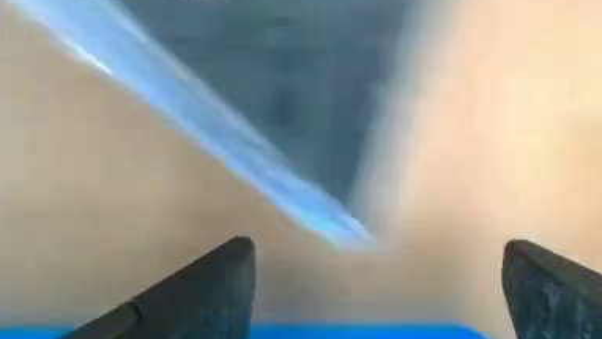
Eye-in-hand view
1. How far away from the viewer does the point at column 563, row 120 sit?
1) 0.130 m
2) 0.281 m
1
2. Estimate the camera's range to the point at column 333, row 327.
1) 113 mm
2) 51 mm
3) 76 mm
1
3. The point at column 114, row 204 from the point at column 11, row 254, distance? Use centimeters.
2.2 cm
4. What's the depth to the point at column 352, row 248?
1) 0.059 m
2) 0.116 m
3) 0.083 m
2
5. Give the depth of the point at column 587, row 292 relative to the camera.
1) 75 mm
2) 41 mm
1
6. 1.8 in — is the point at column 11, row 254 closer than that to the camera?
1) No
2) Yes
1
